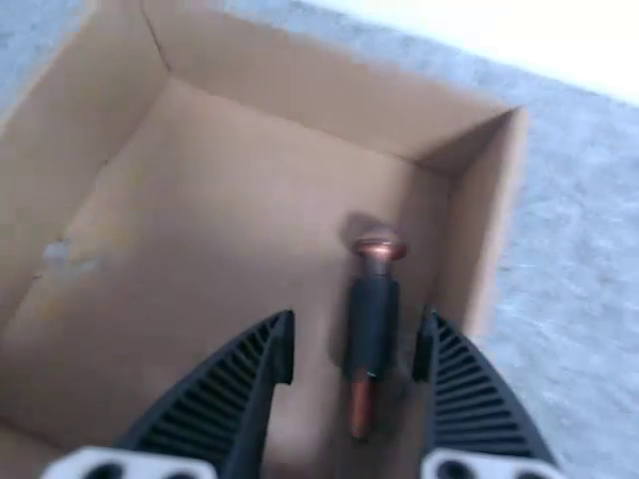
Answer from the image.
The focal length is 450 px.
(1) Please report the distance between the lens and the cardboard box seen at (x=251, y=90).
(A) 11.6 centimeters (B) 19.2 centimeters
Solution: (B) 19.2 centimeters
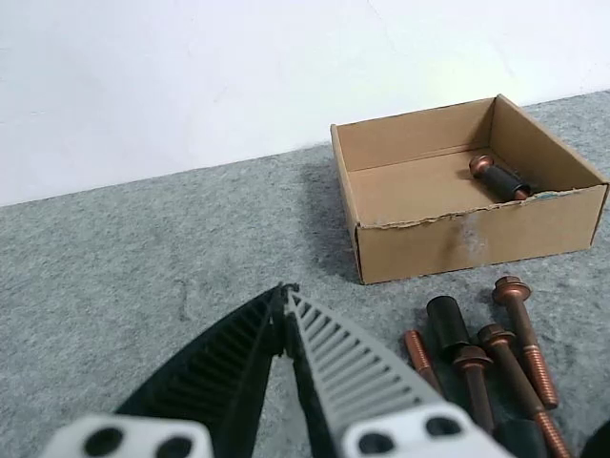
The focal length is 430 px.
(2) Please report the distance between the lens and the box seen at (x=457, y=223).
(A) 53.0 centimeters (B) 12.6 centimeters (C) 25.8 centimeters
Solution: (C) 25.8 centimeters
